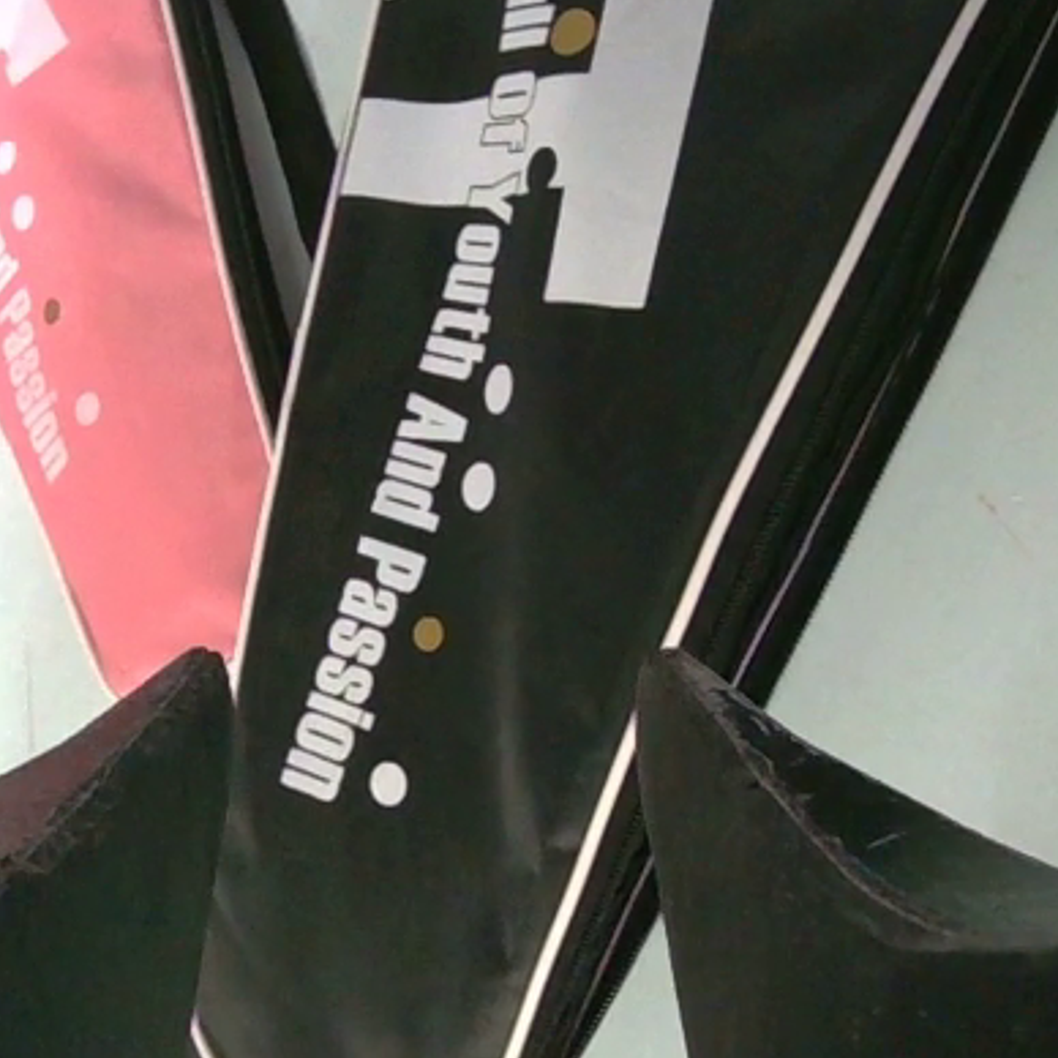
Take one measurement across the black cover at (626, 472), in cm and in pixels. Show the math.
Real span ≈ 14.8 cm
Edges: (308, 319), (824, 567)
Span in the image = sqrt((824 - 308)^2 + (567 - 319)^2) = 573 px
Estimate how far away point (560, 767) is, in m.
0.268
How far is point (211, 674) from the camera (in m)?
0.139
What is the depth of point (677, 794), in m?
0.121
